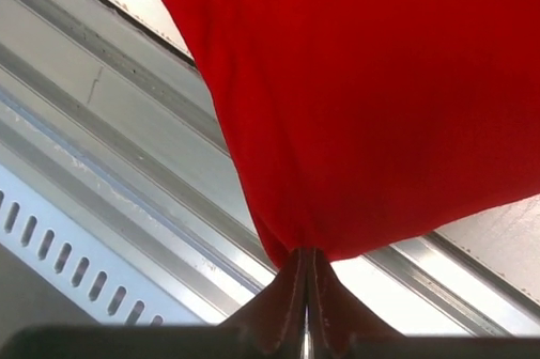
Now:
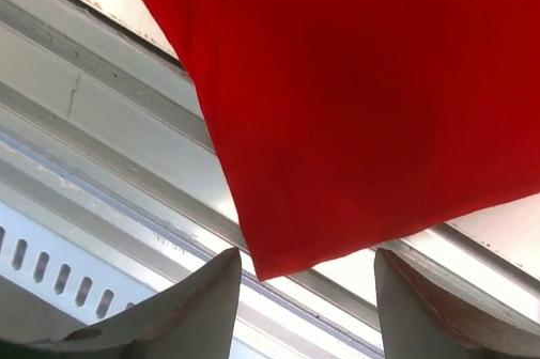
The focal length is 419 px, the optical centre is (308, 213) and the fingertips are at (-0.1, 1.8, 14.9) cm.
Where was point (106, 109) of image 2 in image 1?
[122, 99]
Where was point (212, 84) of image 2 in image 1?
[227, 89]
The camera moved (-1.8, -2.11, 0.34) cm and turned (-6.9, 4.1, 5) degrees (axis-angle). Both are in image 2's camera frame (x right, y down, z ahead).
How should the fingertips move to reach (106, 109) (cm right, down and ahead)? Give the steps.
In image 1: (122, 99)
Lens distortion: small
With the camera's turn undone = (122, 99) rotated by (6.9, -4.1, -5) degrees = (64, 57)
Parallax in y = 57 - 109 = -52 px
Pixels from centre = 57 - 213 = -156 px
Depth = (focal length · move down - pixels from centre · move ahead) / parallax = (419 · (-2.11) - (-156) · 0.34) / (-52) = (-884.09 - (-53.04)) / (-52) = -831.05 / (-52) = 16.0 cm
Right of the camera = (x - centre x) · depth / focal length = (106 - 308) · 16.0 / 419 = -7.7 cm
Down from the camera = (y - centre y) · depth / focal length = (109 - 213) · 16.0 / 419 = -4.0 cm
From the fingertips = (right, down, depth) - fingertips = (-7.7, -4.0, 16.0) - (-0.1, 1.8, 14.9) = (-7.6, -5.8, 1.1) cm
Between the fingers? no
